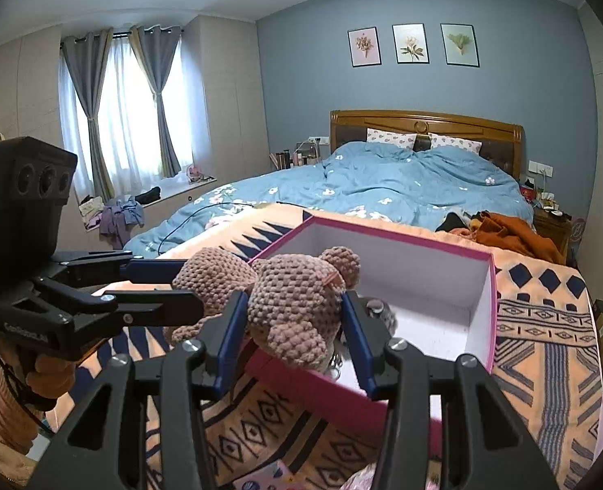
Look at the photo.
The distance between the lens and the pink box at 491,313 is 20 cm.
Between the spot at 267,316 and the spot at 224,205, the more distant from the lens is the spot at 224,205.
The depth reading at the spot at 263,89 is 255 cm.
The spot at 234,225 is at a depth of 66 cm.
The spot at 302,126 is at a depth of 249 cm.
